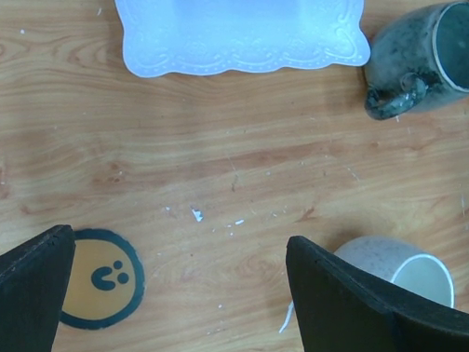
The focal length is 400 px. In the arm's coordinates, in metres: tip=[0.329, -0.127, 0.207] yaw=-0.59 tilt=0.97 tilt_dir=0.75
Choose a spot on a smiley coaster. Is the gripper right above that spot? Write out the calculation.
Smiley coaster: pixel (103, 295)
Going straight down, the gripper lands at: (107, 225)
Gap right in the picture ≈ -0.001 m
Gap up in the picture ≈ -0.058 m
Picture right, in the arm's axes = (cos(yaw), sin(yaw)) = (cos(-0.59), sin(-0.59)) = (0.831, -0.556)
Picture up, in the arm's axes = (-sin(yaw), cos(yaw)) = (0.556, 0.831)
Move = gap right × picture right + gap up × picture up = -0.001 × (0.831, -0.556) + (-0.058) × (0.556, 0.831) = (-0.033, -0.048) m
Target = tip + move = (0.329, -0.127) + (-0.033, -0.048) = (0.296, -0.175) m
Length of the move = √((-0.033)² + (-0.048)²) = 0.058 m
Lined up (within 0.02 m)? 0.058 ≥ 0.02, so no
